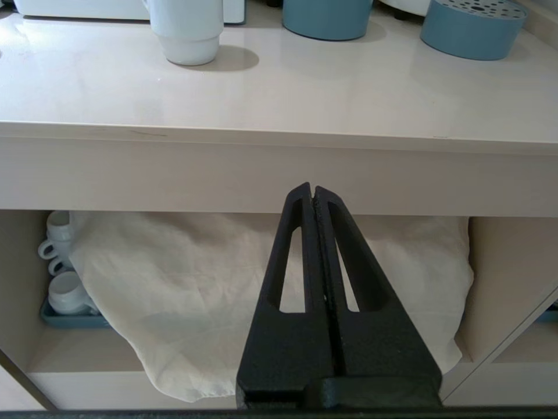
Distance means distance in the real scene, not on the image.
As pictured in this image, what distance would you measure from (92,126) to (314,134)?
7.26 inches

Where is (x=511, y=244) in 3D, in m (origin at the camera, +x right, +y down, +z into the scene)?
(0.377, 0.057, 0.610)

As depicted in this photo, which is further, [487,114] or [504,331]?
[504,331]

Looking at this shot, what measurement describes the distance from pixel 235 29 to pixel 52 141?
0.921ft

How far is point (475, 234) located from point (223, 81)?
1.827 ft

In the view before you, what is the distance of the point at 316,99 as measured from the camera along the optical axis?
0.371 m

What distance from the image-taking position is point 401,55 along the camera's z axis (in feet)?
1.551

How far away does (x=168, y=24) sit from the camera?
37.0cm

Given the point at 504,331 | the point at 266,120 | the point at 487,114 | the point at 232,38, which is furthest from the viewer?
the point at 504,331

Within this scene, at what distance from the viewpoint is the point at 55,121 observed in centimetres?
31.2

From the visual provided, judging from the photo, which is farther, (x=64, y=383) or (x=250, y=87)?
(x=64, y=383)

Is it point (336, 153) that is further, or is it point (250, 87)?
point (250, 87)

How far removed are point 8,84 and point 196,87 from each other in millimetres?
170

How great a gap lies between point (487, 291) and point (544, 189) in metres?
0.337

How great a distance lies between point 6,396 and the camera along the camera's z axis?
2.159 ft

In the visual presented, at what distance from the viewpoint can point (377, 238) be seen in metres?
0.614

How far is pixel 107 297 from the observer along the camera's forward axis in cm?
62.6

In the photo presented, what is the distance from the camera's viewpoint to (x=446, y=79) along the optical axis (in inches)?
17.01

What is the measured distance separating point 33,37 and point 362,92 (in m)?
0.373

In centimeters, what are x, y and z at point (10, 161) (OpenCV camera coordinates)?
(-23.5, -4.2, 33.3)

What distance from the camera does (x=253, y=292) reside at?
64.0cm

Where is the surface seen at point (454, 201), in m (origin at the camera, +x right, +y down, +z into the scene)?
(0.185, -0.009, 0.397)

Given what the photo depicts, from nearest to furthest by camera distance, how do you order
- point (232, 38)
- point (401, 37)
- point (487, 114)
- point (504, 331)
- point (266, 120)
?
point (266, 120) < point (487, 114) < point (232, 38) < point (401, 37) < point (504, 331)
